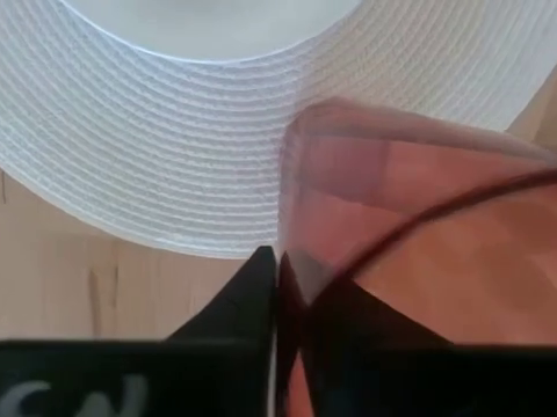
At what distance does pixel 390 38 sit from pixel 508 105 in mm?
83

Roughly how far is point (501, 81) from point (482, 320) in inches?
6.28

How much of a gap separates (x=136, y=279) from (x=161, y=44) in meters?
0.141

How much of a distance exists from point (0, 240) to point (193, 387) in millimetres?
244

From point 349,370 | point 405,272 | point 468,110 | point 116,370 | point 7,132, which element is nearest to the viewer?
point 116,370

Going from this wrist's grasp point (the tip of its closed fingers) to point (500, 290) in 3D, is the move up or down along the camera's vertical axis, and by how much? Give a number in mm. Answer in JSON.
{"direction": "down", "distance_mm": 38}

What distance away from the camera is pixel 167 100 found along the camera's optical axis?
0.205 m

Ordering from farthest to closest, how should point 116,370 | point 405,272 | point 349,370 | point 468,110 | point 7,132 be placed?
point 405,272 → point 468,110 → point 7,132 → point 349,370 → point 116,370

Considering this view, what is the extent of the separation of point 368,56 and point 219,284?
0.163 metres

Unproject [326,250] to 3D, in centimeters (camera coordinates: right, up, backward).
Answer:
(3.0, -2.7, -24.5)

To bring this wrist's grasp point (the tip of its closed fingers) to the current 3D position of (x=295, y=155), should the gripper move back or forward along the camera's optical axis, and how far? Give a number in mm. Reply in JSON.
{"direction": "forward", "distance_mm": 116}

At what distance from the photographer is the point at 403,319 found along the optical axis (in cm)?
6.7

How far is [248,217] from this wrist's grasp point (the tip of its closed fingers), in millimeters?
121

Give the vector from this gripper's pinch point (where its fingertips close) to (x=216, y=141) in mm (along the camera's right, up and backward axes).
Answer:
(-38, 57, -104)

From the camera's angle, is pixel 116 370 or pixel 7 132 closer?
pixel 116 370

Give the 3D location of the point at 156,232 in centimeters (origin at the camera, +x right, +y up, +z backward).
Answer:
(-7.5, -1.4, -22.3)

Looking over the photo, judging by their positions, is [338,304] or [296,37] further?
[296,37]

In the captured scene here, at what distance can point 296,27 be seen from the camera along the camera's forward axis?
0.204m

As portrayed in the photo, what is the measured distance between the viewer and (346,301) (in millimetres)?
73

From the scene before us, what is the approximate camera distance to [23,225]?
214mm

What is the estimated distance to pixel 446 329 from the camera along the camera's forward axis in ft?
0.883

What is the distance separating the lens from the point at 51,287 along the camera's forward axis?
0.227m

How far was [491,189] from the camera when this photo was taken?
0.820ft

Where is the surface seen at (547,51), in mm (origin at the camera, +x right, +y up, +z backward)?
(153, 90, -225)

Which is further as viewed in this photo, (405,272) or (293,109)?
(405,272)

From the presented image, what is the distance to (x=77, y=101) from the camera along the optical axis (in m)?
0.199

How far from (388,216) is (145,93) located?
0.164 meters
